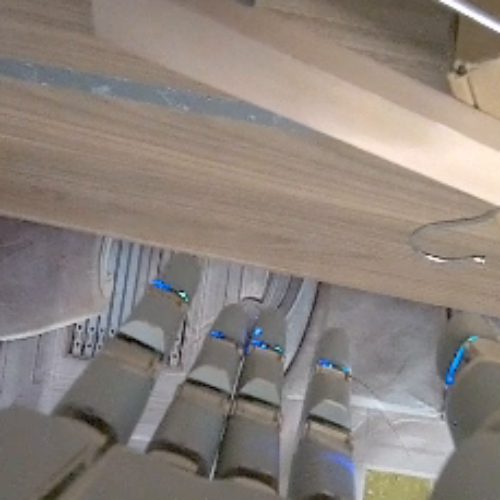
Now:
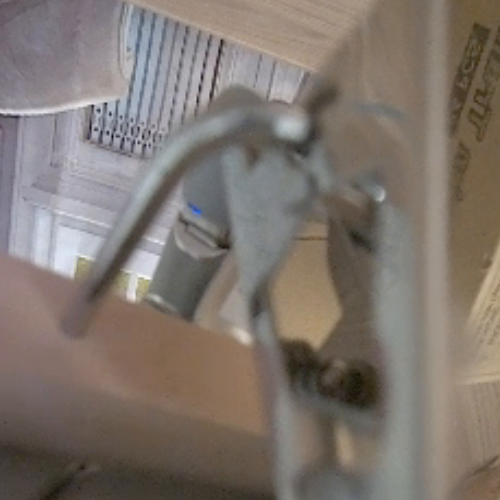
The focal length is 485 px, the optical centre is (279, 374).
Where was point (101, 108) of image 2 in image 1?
[83, 324]
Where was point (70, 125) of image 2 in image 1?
[53, 344]
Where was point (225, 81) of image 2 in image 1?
[199, 289]
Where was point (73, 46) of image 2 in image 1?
[56, 277]
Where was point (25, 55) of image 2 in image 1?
[10, 290]
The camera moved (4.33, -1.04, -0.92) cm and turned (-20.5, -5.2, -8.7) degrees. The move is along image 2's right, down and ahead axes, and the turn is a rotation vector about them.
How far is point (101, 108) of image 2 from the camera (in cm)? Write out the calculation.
Match in image 1: (83, 324)
Lens distortion: small, but non-square pixels can throw off triangulation
Estimated depth: about 54.5 cm
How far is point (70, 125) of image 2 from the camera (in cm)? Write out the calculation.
Match in image 1: (53, 344)
Lens distortion: small, but non-square pixels can throw off triangulation
Estimated depth: about 54.9 cm
